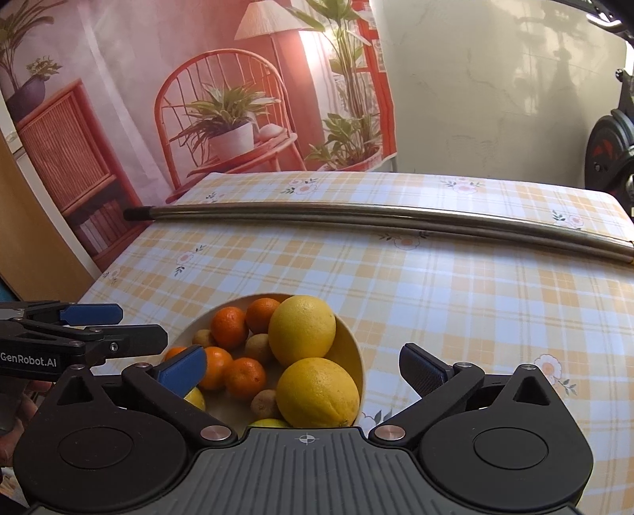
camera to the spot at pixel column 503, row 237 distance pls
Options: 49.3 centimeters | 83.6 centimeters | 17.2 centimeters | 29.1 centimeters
29.1 centimeters

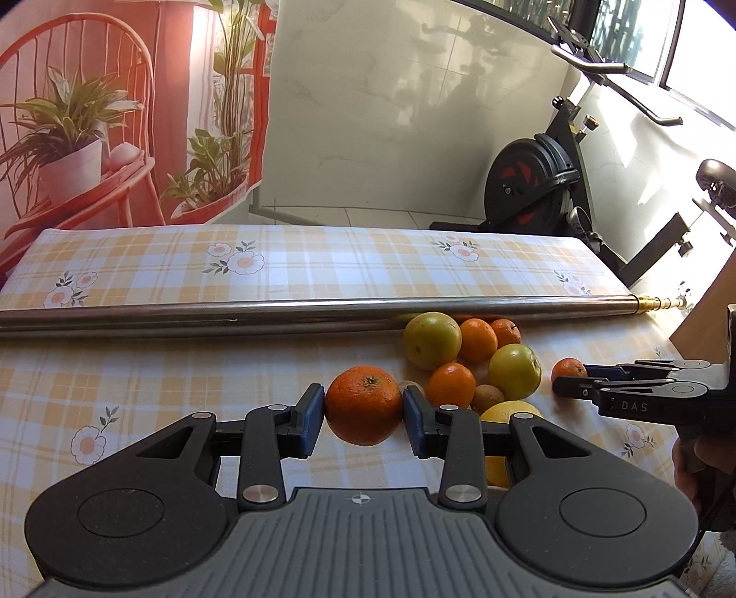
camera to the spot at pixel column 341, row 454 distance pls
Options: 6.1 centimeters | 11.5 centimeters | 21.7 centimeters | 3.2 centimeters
21.7 centimeters

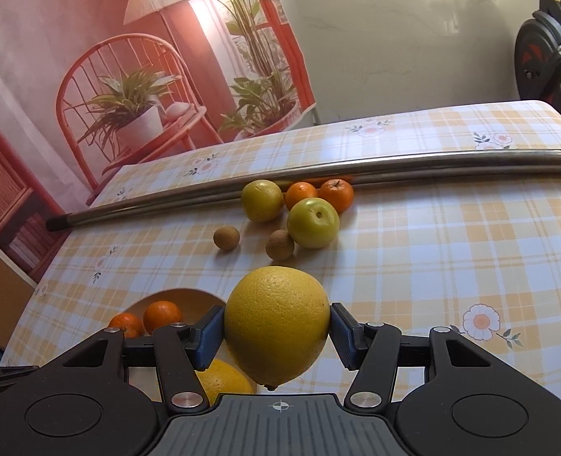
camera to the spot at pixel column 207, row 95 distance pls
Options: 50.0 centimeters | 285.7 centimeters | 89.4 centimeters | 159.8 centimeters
89.4 centimeters

